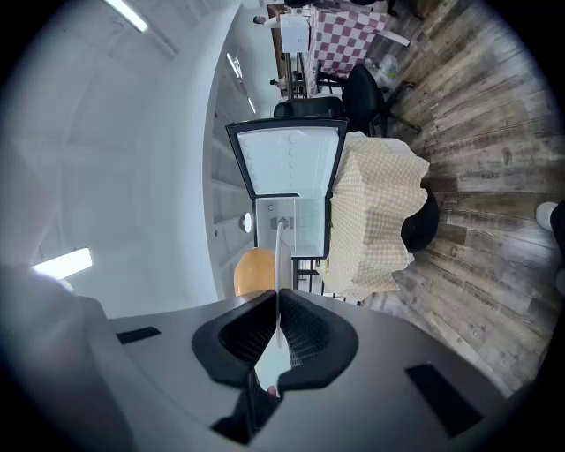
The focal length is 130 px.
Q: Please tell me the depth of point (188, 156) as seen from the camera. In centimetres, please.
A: It's about 162.9 centimetres away.
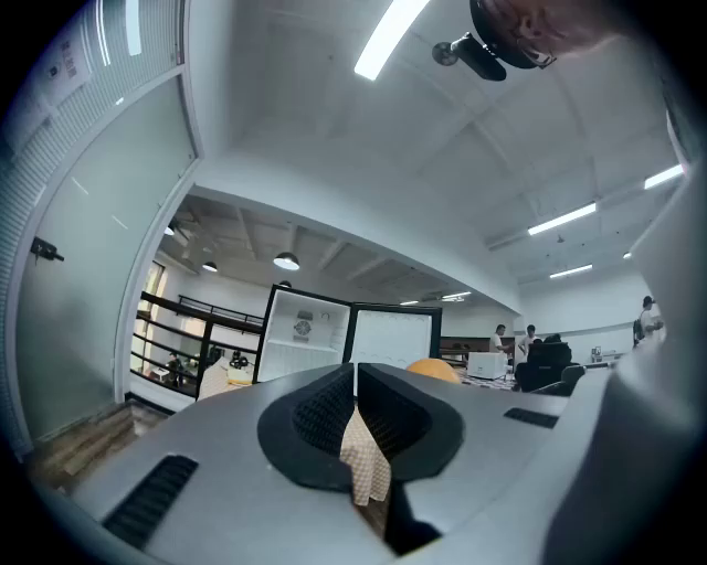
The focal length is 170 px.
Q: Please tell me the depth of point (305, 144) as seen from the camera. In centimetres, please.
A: It's about 194.6 centimetres away.
